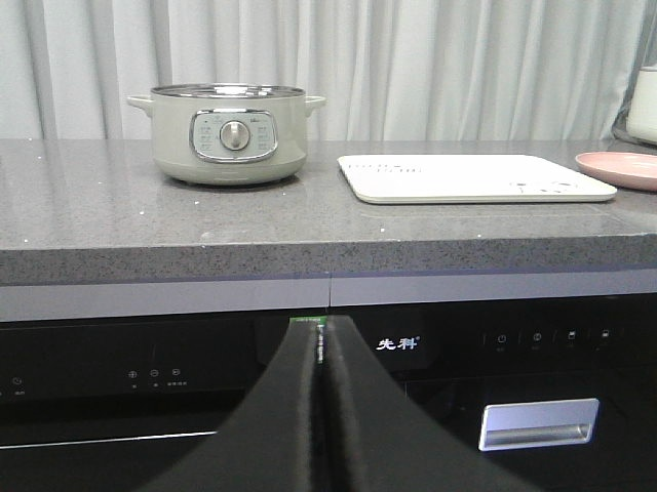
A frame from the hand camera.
**how far is it pixel column 459, row 136 to the pot located at column 228, row 133
Give it in mm. Roughly is fine. Answer in a sentence.**
The direct distance between pixel column 459, row 136 and the pot located at column 228, row 133 works out to 691 mm.

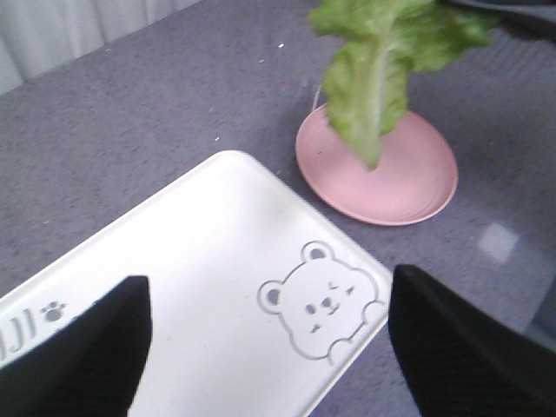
**how far is it pixel column 110, row 240 to the tray located at column 175, row 270
Give it in mm. Roughly is fine. Answer in a sentence.**
The direct distance between pixel column 110, row 240 and the tray located at column 175, row 270 works out to 77 mm.

